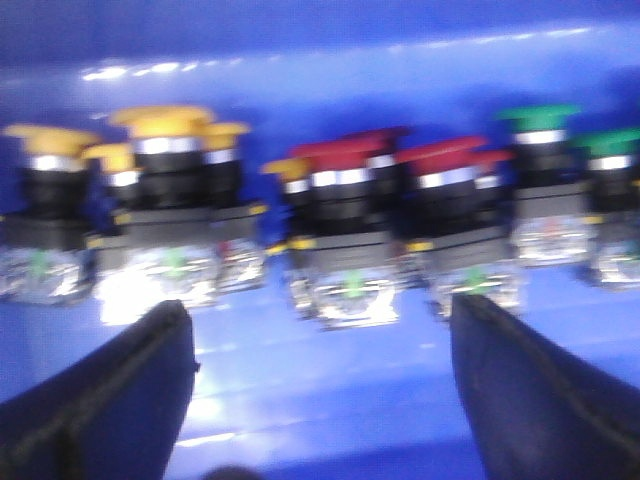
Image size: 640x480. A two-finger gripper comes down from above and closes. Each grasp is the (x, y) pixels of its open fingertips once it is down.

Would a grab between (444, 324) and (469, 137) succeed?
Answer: No

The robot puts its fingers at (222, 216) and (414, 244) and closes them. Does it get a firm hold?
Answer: No

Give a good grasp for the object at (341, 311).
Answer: [[316, 326], [323, 131]]

